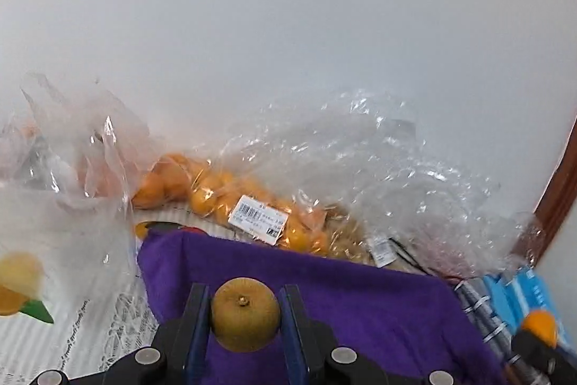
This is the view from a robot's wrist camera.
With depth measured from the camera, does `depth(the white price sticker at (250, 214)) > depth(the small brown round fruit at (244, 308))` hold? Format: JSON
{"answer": "yes"}
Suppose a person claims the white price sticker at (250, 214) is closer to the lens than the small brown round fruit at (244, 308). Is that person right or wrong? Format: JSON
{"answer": "wrong"}
